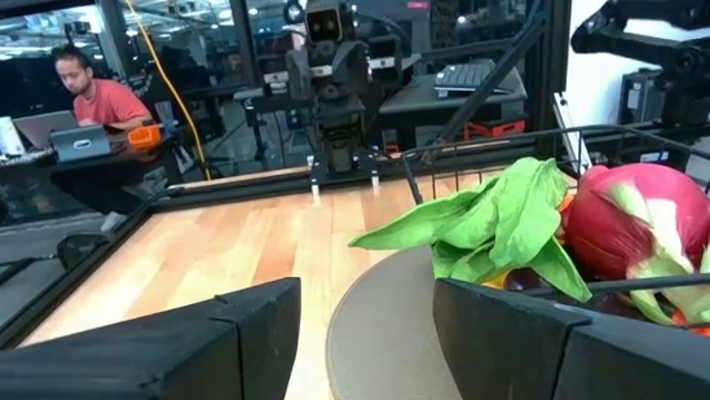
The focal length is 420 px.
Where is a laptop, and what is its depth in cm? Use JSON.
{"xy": [79, 143], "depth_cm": 185.3}
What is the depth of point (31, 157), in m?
1.968
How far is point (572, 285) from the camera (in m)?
0.259
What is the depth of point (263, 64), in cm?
123.7
